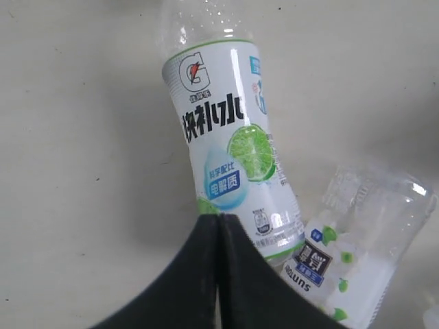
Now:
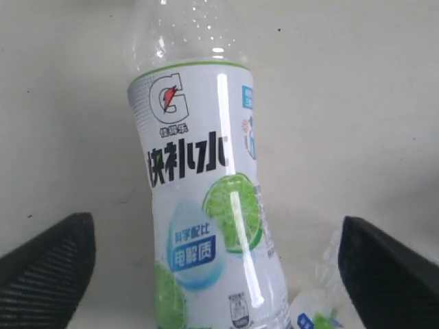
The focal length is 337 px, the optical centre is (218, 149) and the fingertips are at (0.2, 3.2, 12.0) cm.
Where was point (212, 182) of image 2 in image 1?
[233, 132]
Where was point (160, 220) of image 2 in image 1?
[196, 165]
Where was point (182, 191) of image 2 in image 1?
[211, 141]
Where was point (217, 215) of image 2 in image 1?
[239, 155]
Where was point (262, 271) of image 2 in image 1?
[277, 193]
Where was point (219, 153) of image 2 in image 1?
[236, 110]
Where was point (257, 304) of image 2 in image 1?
[275, 216]
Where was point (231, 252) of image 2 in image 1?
[252, 181]
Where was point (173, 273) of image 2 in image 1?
[211, 200]
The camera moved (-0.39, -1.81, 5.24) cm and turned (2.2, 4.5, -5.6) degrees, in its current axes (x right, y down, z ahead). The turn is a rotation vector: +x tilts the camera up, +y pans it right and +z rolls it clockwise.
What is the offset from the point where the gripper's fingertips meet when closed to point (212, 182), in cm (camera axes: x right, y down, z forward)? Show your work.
Same point in image 1: (233, 132)
Lens distortion: small
With the camera's turn undone = (233, 132) rotated by (-2.2, -4.5, 5.6) degrees = (208, 145)
Disparity in y = 145 − 182 = -37 px
Pixels from centre = 145 − 149 = -4 px
Depth = (focal length × move down − pixels from centre × move ahead) ÷ disparity = (337 × (-1.81) − (-4) × 5.24) ÷ (-37) = (-609.97 − (-20.96)) ÷ (-37) = -589.01 ÷ (-37) = 15.9 cm
Right of the camera = (x − centre x) × depth ÷ focal length = (212 − 218) × 15.9 ÷ 337 = -0.3 cm
Down from the camera = (y − centre y) × depth ÷ focal length = (182 − 149) × 15.9 ÷ 337 = 1.6 cm
From the fingertips = (right, down, depth) − fingertips = (-0.3, 1.6, 15.9) − (0.2, 3.2, 12.0) = (-0.5, -1.6, 3.9) cm
Is that point where the fingertips would close? no
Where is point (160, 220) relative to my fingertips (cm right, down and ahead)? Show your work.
Same point in image 1: (196, 165)
Lens distortion: small
With the camera's turn undone = (196, 165) rotated by (-2.2, -4.5, 5.6) degrees = (167, 175)
Disparity in y = 175 − 220 = -45 px
Pixels from centre = 175 − 149 = 26 px
Depth = (focal length × move down − pixels from centre × move ahead) ÷ disparity = (337 × (-1.81) − 26 × 5.24) ÷ (-45) = (-609.97 − 136.24) ÷ (-45) = -746.21 ÷ (-45) = 16.6 cm
Right of the camera = (x − centre x) × depth ÷ focal length = (160 − 218) × 16.6 ÷ 337 = -2.9 cm
Down from the camera = (y − centre y) × depth ÷ focal length = (220 − 149) × 16.6 ÷ 337 = 3.5 cm
From the fingertips = (right, down, depth) − fingertips = (-2.9, 3.5, 16.6) − (0.2, 3.2, 12.0) = (-3.1, 0.3, 4.6) cm
Is that point where the fingertips would close? no
